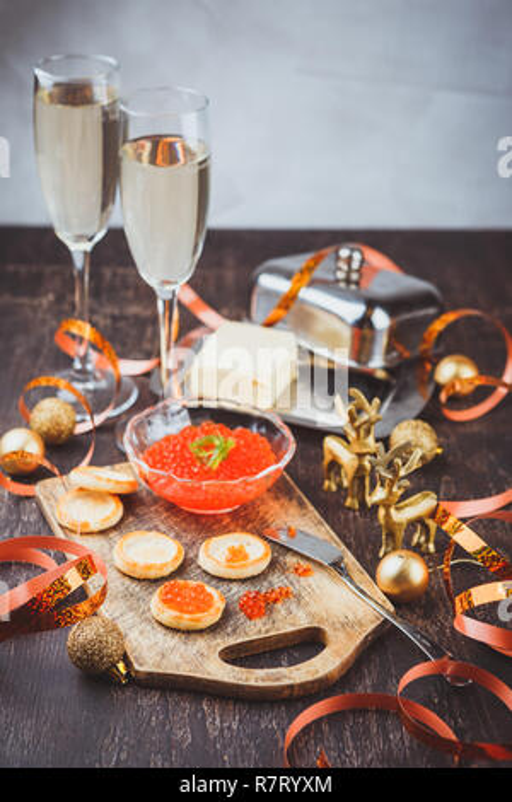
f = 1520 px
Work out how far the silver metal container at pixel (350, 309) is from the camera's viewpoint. Roughly 102.6 cm.
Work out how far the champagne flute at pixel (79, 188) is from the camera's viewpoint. Roughly 94.3 cm.
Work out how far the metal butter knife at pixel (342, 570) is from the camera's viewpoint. Roughly 83.4 cm.
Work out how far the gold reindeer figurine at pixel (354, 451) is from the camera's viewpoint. Roughly 90.2 cm.
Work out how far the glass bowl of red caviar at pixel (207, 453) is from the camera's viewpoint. Roughly 89.1 cm.
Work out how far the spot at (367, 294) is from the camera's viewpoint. Roughly 103.1 cm.
